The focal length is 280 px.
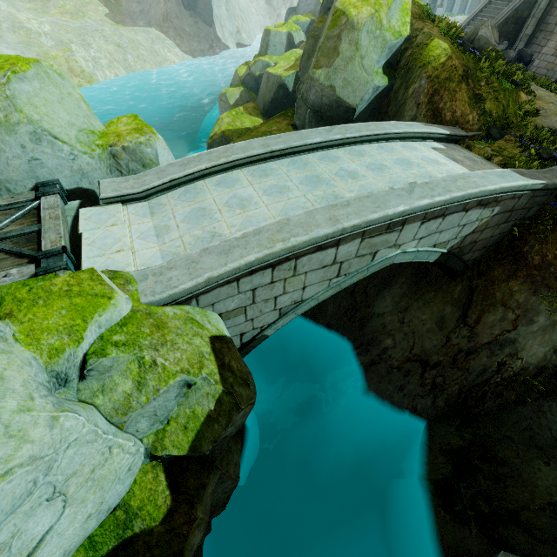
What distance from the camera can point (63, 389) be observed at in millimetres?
3338

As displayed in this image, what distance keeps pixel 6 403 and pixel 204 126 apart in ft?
126

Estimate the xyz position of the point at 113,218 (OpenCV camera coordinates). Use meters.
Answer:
(-3.42, -1.25, 5.77)

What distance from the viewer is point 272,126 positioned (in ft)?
55.4

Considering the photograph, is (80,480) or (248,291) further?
(248,291)

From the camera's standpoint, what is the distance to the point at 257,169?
675 cm

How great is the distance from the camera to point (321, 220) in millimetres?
4938

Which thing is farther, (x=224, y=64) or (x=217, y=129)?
(x=224, y=64)

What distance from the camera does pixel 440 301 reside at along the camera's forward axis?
10.0 m

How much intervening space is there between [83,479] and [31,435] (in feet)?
3.42

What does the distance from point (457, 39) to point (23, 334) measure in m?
15.0

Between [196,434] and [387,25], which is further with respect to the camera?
[387,25]

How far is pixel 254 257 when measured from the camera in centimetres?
447

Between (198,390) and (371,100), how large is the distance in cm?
1161

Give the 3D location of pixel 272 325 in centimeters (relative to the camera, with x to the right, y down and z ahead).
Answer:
(-13, 108, 645)

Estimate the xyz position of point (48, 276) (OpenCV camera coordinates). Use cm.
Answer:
(-370, -3, 447)

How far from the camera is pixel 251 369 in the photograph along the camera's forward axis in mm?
13297

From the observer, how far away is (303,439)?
1189 centimetres

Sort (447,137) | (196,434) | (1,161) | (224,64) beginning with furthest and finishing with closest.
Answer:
(224,64) → (447,137) → (1,161) → (196,434)

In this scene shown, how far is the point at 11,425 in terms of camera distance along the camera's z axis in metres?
2.45

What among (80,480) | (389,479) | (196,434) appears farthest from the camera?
(389,479)

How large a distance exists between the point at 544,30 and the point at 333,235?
98.0 feet

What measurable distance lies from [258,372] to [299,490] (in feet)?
16.0
